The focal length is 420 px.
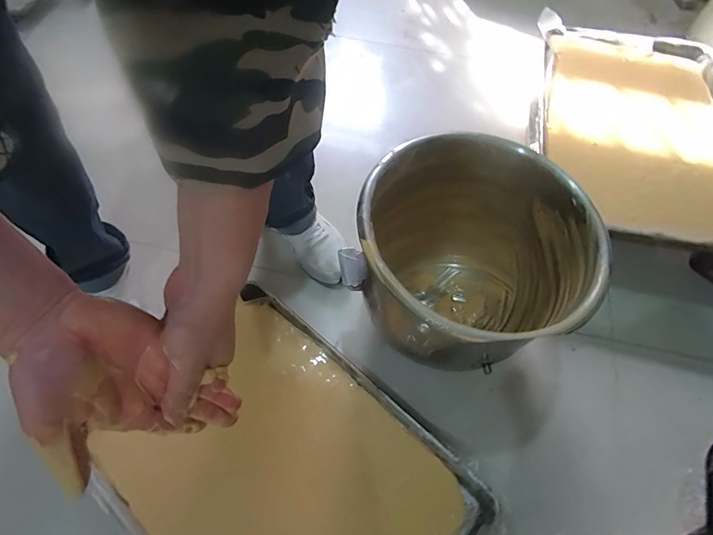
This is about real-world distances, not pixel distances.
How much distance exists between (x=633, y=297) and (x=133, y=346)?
3.028ft

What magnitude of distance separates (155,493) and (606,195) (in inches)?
39.43

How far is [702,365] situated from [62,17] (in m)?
1.88

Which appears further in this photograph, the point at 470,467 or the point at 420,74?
the point at 420,74

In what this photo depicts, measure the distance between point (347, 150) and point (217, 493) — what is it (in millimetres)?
829

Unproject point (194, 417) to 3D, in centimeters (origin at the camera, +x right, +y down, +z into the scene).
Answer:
(-14.4, 13.4, 37.6)

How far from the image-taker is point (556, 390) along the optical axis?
783 millimetres

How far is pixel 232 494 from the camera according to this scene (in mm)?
670

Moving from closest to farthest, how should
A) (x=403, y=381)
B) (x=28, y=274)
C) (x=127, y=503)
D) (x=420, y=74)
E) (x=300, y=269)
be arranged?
(x=28, y=274), (x=127, y=503), (x=403, y=381), (x=300, y=269), (x=420, y=74)

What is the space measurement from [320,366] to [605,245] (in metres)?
0.49

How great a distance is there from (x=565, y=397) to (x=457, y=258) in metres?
0.33

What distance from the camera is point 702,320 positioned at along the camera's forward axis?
34.13 inches

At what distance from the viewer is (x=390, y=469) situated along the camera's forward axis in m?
0.71

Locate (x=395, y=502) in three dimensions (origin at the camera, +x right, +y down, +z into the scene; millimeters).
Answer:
(63, 385, 692)

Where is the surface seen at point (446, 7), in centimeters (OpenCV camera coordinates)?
(29.8, -86.5, 137.4)

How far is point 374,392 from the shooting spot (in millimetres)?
737

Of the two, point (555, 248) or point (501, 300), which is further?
point (501, 300)

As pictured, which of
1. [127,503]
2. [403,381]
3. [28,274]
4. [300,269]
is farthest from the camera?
[300,269]

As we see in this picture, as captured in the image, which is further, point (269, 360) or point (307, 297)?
point (307, 297)

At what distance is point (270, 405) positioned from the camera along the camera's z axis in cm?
73.6

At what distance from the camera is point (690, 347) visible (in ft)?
2.73

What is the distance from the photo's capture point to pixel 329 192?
1.09m

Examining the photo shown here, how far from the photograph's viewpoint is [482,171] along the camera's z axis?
715 mm
